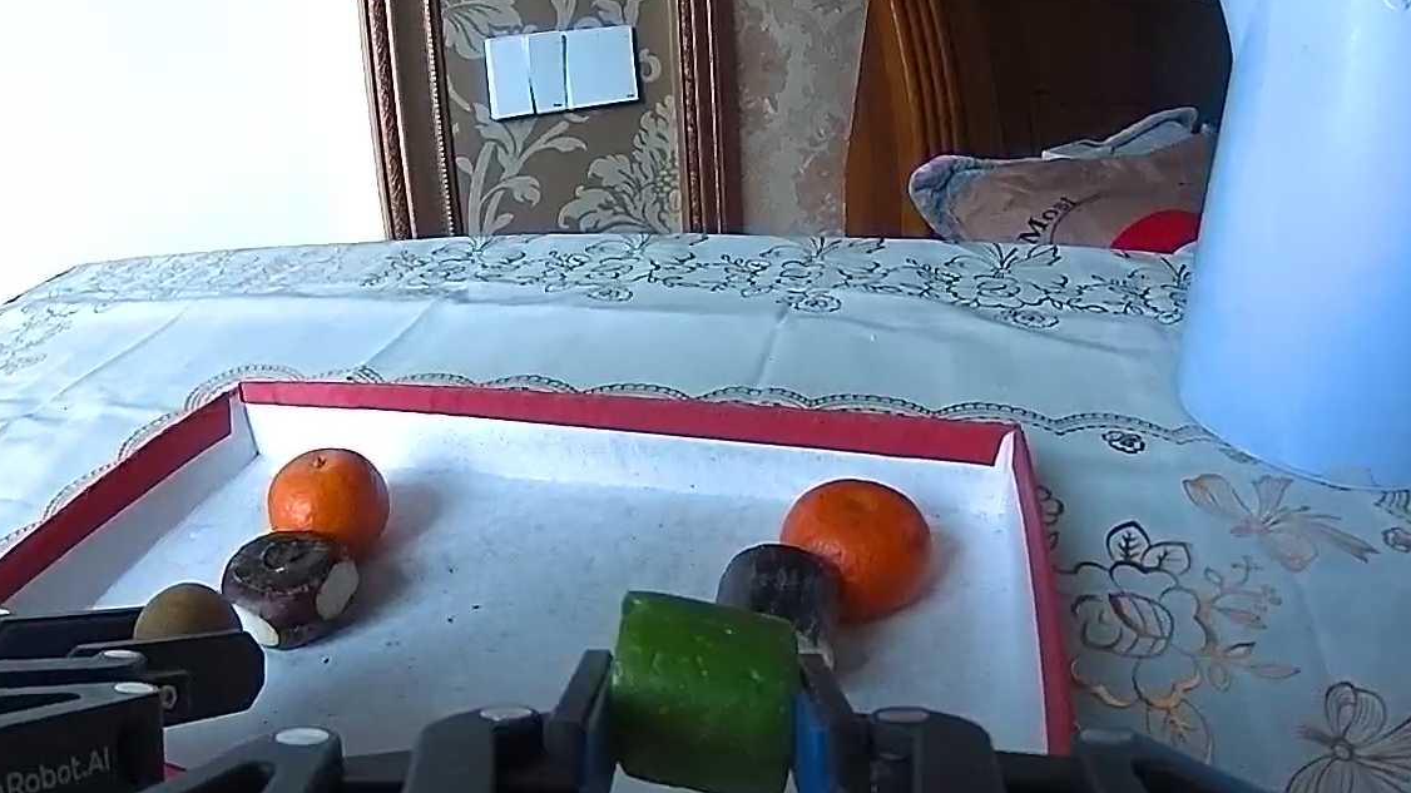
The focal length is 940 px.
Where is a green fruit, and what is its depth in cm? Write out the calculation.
Pixel: (704, 683)
Edge pixels: (689, 788), (718, 605)
Size in the image = sqrt((718 - 689)^2 + (788 - 605)^2) = 185 px
True size ≈ 2.7 cm
Depth = focal length * true size / size in the image = 940 * 2.7 / 185 = 13.7 cm
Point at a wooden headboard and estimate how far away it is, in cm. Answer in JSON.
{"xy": [1025, 28], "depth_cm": 122.0}
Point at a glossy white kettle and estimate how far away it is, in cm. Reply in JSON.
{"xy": [1352, 287], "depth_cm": 30.0}
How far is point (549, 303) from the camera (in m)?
0.520
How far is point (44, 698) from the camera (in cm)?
12.4
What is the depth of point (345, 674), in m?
0.255
